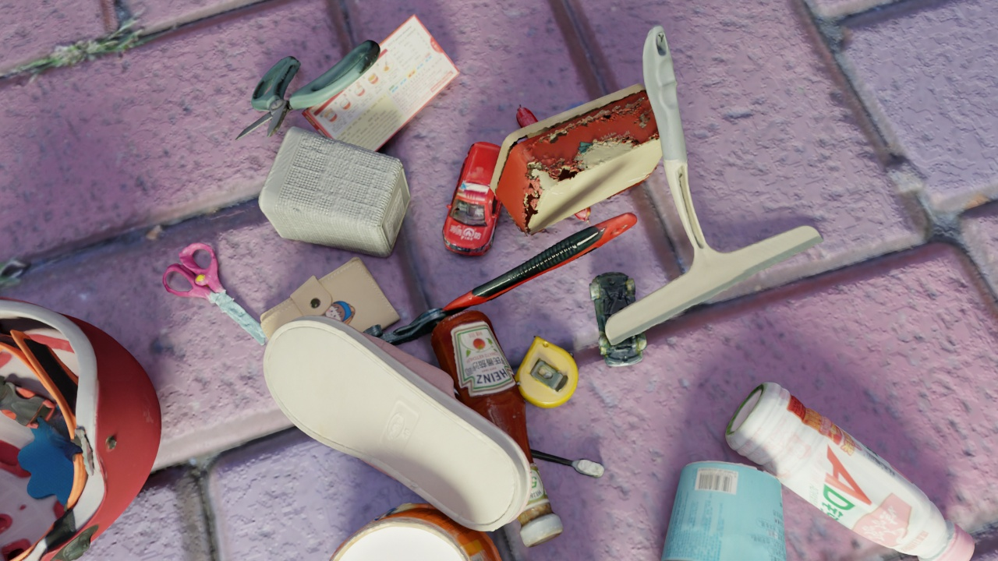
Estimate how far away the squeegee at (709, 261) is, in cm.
64.3
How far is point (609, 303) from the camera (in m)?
0.65
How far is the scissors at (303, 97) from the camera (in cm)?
72.8
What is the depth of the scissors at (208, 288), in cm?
70.4
